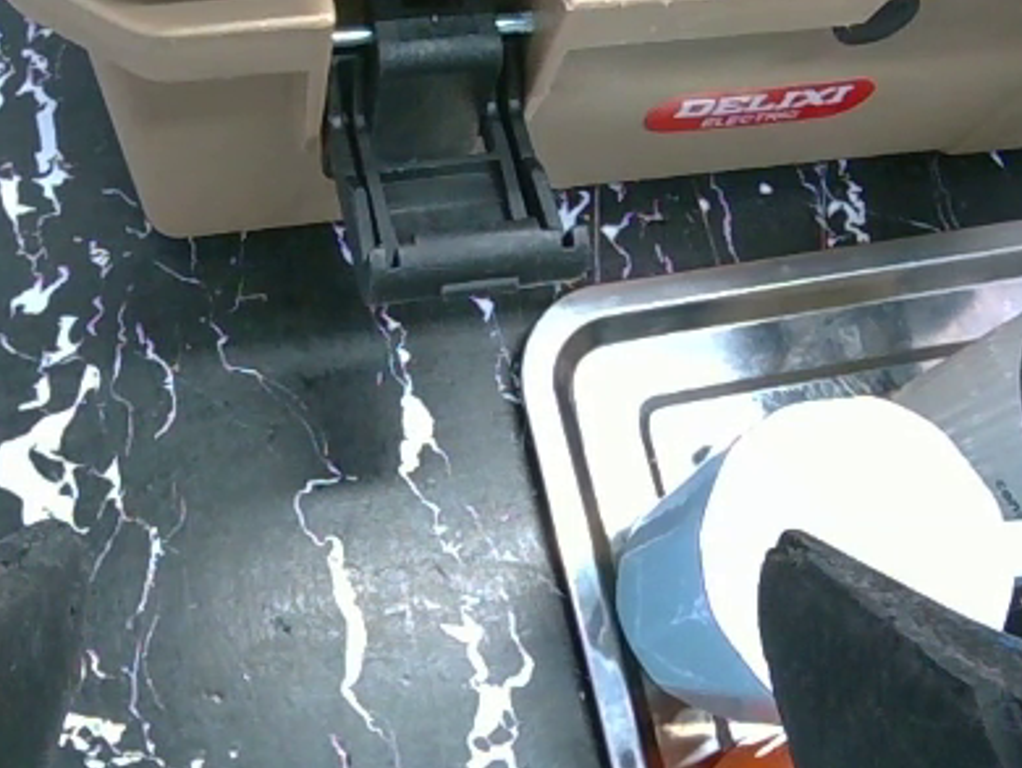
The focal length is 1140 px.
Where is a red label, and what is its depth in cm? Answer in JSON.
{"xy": [761, 106], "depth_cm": 36.4}
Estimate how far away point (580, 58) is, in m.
0.307
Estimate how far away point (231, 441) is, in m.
0.380
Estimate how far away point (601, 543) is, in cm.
38.1
